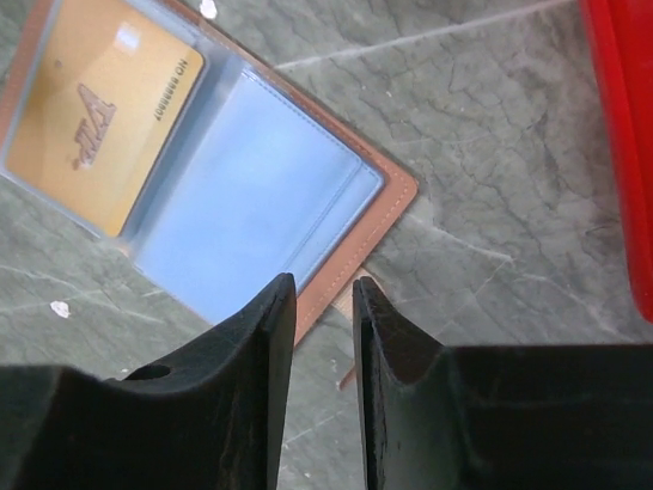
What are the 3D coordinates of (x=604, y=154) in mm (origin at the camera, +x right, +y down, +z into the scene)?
(93, -30, 153)

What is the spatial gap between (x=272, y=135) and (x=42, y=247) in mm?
134

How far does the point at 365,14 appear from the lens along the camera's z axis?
0.514 ft

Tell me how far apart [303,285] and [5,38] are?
0.524 feet

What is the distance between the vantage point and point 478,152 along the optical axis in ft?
0.533

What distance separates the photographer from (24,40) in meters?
0.187

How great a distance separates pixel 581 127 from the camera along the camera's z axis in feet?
0.498

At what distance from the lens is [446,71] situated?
156 millimetres

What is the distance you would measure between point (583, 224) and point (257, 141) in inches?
4.70

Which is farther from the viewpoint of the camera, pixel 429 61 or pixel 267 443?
pixel 429 61

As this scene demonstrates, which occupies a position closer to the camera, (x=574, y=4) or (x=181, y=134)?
(x=574, y=4)

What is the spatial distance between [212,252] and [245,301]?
0.079 ft

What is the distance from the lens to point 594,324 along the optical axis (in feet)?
0.566

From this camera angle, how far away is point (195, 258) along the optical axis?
19.1 cm

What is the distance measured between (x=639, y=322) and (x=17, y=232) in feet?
0.883

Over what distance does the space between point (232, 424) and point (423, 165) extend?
123 mm

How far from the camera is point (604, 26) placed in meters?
0.113

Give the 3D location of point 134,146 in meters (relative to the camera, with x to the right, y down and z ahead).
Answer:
(-0.073, -0.038, 0.180)

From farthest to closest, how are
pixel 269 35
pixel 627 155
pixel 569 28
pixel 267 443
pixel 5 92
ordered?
pixel 5 92 → pixel 269 35 → pixel 569 28 → pixel 627 155 → pixel 267 443

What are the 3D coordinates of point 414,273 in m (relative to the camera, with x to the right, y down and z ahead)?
(0.034, 0.011, 0.183)

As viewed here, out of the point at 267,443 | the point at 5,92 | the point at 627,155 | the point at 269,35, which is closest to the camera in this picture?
the point at 267,443

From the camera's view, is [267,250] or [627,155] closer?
[627,155]

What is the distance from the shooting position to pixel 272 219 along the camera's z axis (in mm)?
179
